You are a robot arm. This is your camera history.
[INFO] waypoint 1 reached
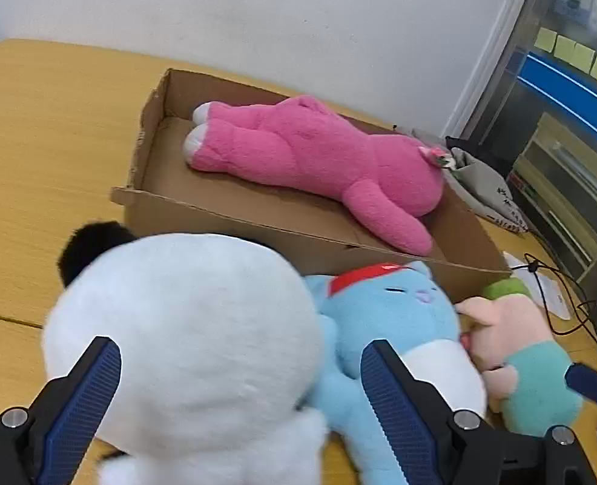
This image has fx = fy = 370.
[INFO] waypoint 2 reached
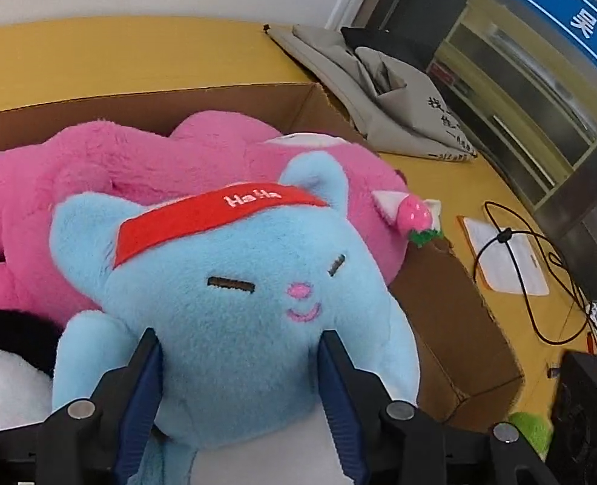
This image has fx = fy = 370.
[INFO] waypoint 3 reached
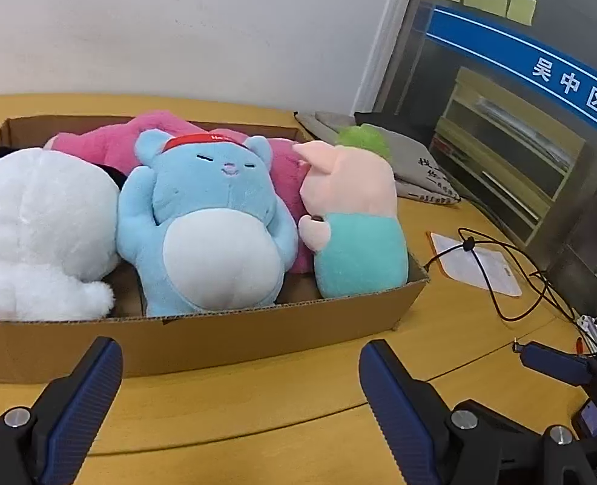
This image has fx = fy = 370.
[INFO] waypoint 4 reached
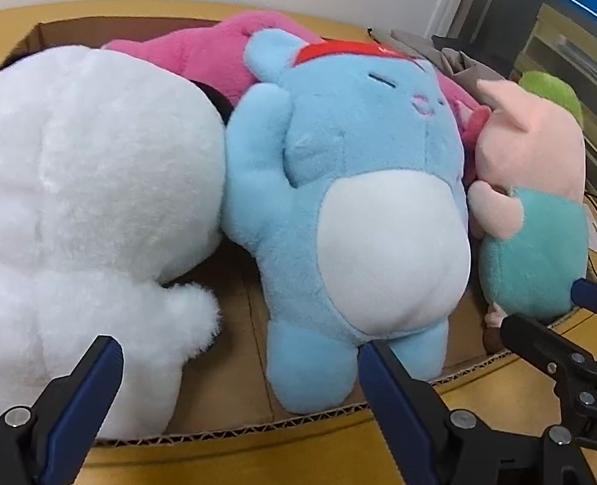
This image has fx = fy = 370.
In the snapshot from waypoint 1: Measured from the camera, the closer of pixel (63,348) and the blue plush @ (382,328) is pixel (63,348).
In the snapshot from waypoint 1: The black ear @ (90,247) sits eighteen centimetres from the camera.
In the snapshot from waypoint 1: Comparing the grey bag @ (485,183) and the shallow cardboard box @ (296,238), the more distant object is the grey bag.
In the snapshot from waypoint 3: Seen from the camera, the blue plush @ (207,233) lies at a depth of twenty-eight centimetres.
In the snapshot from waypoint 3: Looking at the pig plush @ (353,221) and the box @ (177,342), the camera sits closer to the box.
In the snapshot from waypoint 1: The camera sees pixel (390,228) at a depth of forty-six centimetres.
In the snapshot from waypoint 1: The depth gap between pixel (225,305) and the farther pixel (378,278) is twelve centimetres.
